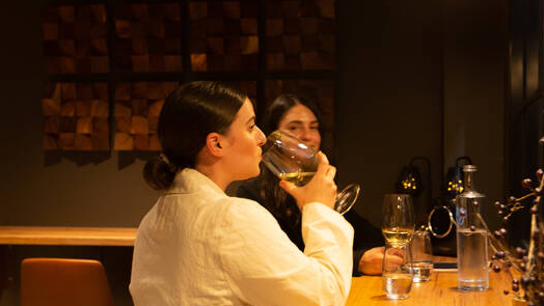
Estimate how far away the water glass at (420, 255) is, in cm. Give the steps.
Edges: (419, 229), (424, 282)
Actual size ≈ 16.2 cm
Size in pixels = √((424 - 419)² + (282 - 229)²) = 53 px
Focal length ≈ 630 px
Depth = focal length × actual size / size in pixels = 630 × 16.2 / 53 = 192.6 cm
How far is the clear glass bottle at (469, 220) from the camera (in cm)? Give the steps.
Edges: (469, 164), (473, 290)
Actual size ≈ 33.9 cm
Size in pixels = √((473 - 469)² + (290 - 164)²) = 126 px
Depth = focal length × actual size / size in pixels = 630 × 33.9 / 126 = 169.5 cm
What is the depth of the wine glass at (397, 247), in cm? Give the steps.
Edges: (399, 193), (399, 299)
Actual size ≈ 29.5 cm
Size in pixels = 299 - 193 = 106 px
Depth = focal length × actual size / size in pixels = 630 × 29.5 / 106 = 175.3 cm
